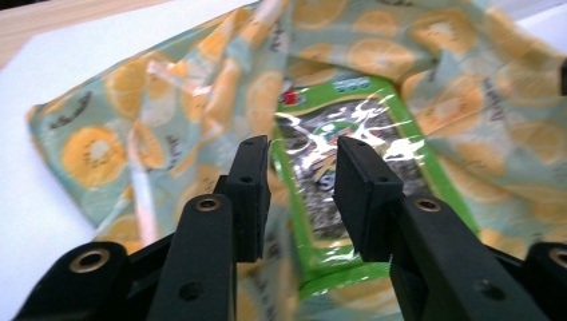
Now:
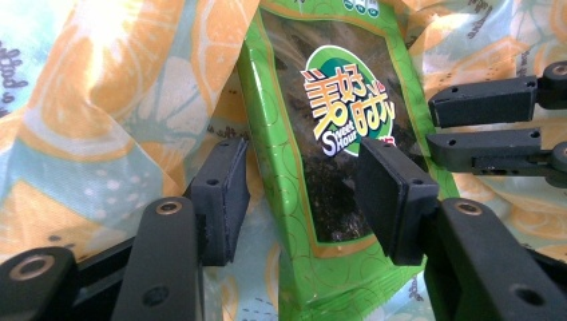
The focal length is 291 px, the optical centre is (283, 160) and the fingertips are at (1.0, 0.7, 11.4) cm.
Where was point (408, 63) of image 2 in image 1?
[403, 109]
